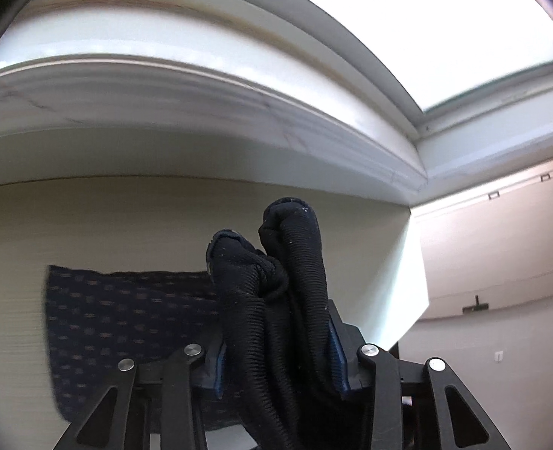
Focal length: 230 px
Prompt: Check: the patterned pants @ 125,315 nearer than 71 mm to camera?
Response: No

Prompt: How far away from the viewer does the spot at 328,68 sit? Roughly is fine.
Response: 303 mm

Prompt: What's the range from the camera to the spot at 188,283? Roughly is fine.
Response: 234 mm

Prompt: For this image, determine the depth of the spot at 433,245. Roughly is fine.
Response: 1400 mm

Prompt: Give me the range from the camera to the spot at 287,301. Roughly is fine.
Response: 99 mm

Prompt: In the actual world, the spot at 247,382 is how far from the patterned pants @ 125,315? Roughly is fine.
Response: 164 mm

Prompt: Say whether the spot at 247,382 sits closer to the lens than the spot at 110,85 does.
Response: Yes

